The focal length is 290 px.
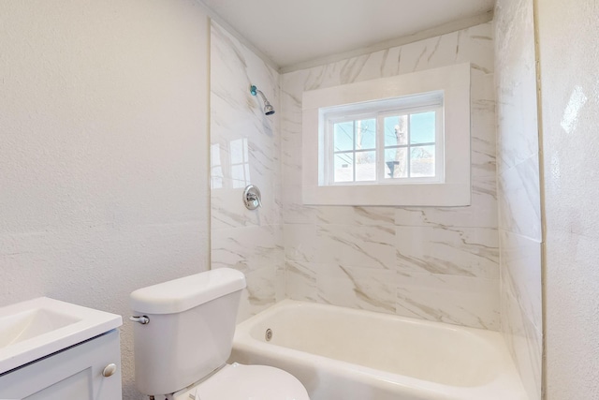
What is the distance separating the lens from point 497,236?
168 cm

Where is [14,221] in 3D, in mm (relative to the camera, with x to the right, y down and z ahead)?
(-884, 67, 894)

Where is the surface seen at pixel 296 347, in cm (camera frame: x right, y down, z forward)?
(-2, 101, 199)

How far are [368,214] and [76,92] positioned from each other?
167 cm

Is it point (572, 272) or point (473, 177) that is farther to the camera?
point (473, 177)

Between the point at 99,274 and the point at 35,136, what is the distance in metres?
0.53

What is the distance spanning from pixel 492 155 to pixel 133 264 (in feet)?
6.45

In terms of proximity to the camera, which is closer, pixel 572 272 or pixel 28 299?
pixel 572 272

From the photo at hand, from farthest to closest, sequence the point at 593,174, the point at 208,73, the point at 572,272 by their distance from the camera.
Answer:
the point at 208,73 > the point at 572,272 > the point at 593,174

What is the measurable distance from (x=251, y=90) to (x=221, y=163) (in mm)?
588

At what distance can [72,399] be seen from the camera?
671 millimetres

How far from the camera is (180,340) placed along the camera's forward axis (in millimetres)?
1075

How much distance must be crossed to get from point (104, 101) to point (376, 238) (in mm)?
1672

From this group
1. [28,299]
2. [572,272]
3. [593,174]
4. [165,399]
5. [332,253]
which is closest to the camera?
[593,174]

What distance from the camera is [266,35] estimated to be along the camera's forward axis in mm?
1890

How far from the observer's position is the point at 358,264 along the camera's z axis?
2.03 meters

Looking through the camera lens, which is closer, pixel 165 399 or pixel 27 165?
pixel 27 165

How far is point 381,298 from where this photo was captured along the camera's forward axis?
6.44 feet

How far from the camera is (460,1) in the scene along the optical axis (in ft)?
5.19

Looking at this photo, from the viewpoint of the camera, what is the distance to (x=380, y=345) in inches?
73.7

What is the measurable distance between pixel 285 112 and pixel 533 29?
1.60 metres

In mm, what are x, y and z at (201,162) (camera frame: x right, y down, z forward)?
(-539, -206, 1589)

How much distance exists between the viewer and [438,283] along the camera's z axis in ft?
5.97
